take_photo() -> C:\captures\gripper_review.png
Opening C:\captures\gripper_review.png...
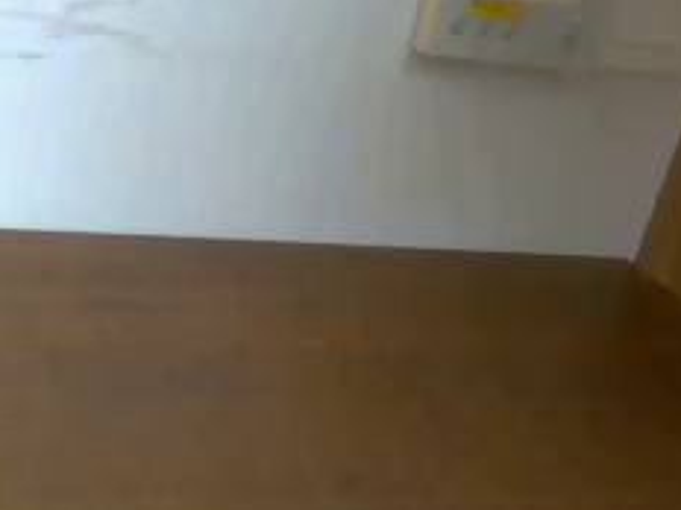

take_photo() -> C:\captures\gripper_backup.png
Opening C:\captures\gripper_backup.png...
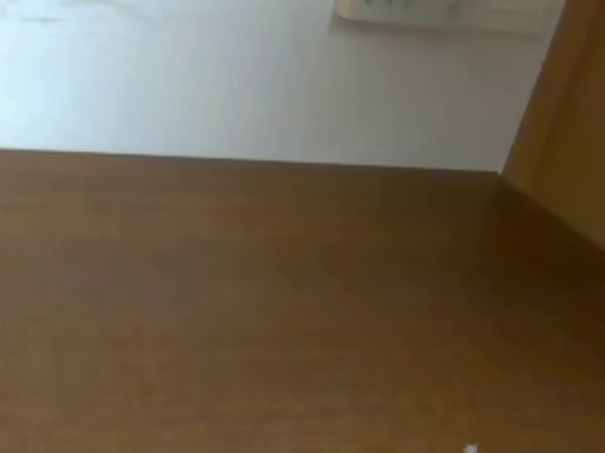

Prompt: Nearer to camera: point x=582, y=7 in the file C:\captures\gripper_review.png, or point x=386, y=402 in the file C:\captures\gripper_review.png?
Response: Going with point x=386, y=402 in the file C:\captures\gripper_review.png.

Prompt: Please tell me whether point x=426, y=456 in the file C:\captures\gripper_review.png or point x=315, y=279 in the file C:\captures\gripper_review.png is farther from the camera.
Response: Point x=315, y=279 in the file C:\captures\gripper_review.png is the farther one.

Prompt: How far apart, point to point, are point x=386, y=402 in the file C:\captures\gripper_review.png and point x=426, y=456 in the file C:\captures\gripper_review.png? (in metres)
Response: Best guess: 0.045 m.

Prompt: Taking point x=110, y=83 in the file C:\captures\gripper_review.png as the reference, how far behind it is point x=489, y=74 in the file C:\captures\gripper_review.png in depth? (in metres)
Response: Point x=489, y=74 in the file C:\captures\gripper_review.png is farther by 0.105 m.

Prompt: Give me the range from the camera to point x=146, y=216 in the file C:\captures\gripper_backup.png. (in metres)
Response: That's 0.538 m.

